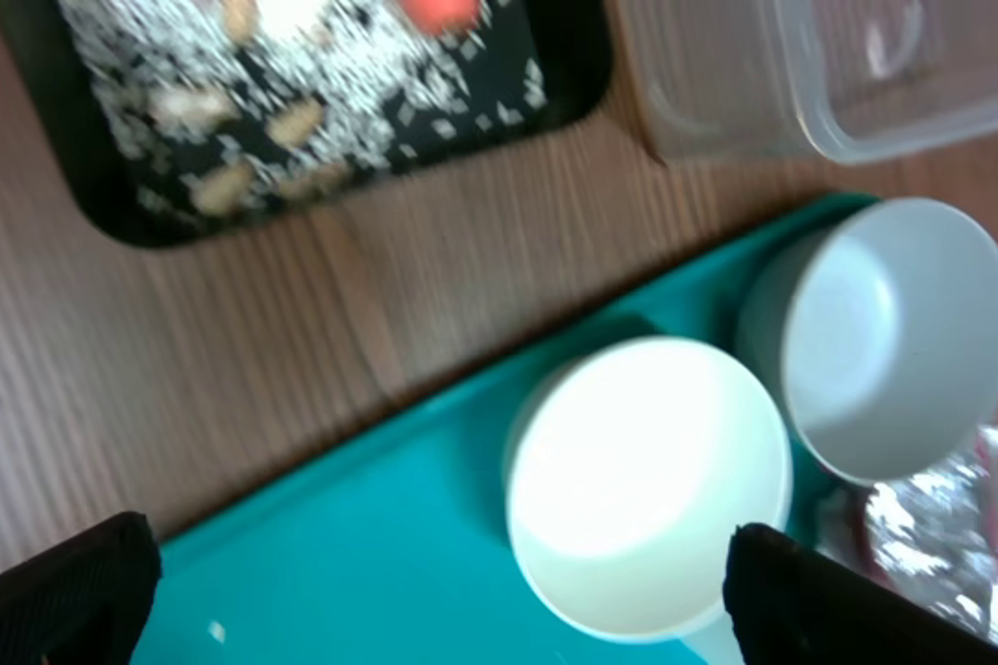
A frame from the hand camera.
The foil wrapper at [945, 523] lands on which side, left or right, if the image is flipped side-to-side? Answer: Left
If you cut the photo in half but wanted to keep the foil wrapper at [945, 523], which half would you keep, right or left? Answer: Right
